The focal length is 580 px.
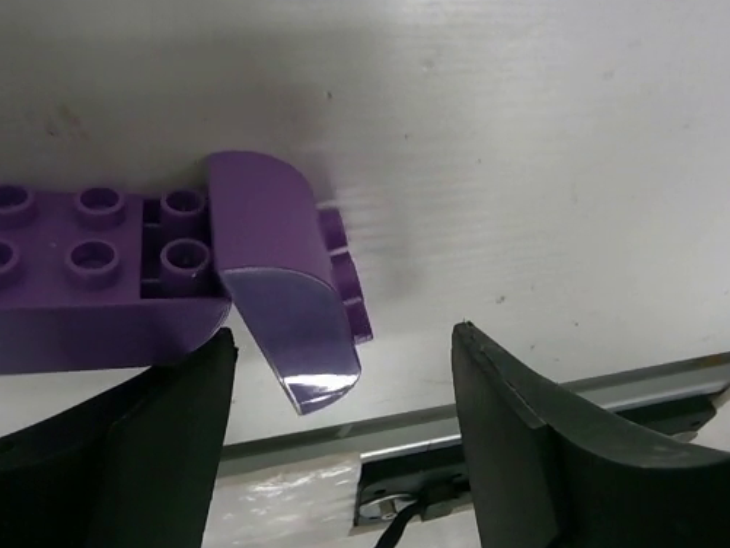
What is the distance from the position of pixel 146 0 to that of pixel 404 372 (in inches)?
6.08

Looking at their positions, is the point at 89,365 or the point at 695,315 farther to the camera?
the point at 695,315

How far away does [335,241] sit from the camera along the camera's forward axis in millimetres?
134

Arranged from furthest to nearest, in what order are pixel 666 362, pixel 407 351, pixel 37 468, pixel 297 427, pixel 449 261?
pixel 666 362
pixel 297 427
pixel 407 351
pixel 449 261
pixel 37 468

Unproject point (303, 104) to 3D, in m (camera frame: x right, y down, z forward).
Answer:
(-0.012, -0.033, 0.112)

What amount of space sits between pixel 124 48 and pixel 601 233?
138 mm

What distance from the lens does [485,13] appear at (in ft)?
0.348

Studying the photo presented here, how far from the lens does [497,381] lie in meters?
0.101

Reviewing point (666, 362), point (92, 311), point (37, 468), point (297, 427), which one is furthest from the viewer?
point (666, 362)

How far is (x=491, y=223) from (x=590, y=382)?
0.468 ft

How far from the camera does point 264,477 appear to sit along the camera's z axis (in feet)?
0.822

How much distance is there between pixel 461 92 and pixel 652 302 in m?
0.139

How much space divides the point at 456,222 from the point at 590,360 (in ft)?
0.418

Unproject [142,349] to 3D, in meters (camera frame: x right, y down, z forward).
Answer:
(-0.043, 0.014, 0.111)

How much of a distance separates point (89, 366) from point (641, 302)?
7.37 inches

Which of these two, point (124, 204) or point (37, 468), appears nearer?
point (37, 468)

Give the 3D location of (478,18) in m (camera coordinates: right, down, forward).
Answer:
(0.021, -0.048, 0.107)

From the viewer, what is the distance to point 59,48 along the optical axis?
93mm

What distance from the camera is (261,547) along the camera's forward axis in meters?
0.335

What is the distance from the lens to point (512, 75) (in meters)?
0.119

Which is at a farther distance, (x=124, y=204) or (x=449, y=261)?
(x=449, y=261)

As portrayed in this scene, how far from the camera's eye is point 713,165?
0.159 meters

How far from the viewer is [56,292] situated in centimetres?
9.6
